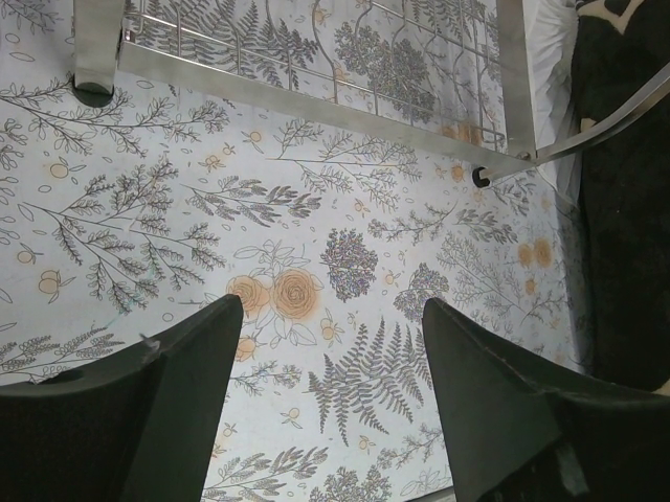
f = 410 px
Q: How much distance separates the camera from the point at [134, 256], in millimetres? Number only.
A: 261
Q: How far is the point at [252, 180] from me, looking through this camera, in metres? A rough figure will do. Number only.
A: 0.31
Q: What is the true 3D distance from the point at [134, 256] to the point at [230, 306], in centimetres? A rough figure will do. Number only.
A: 16
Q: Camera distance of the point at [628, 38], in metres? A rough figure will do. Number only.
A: 0.48
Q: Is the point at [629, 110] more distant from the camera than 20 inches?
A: no
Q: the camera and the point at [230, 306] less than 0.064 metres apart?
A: no
